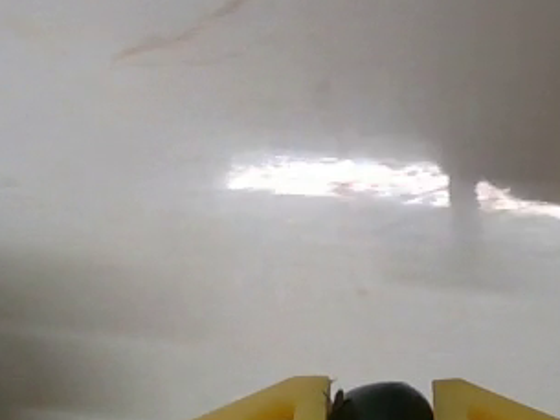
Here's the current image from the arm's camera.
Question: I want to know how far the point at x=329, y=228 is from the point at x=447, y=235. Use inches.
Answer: 0.8 inches

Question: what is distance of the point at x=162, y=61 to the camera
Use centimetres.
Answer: 12.7 centimetres

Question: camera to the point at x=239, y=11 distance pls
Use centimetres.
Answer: 11.6 centimetres

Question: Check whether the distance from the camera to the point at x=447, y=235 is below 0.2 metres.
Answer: yes

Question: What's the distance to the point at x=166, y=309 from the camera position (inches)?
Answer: 6.2 inches

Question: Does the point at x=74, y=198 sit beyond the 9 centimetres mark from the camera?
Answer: yes

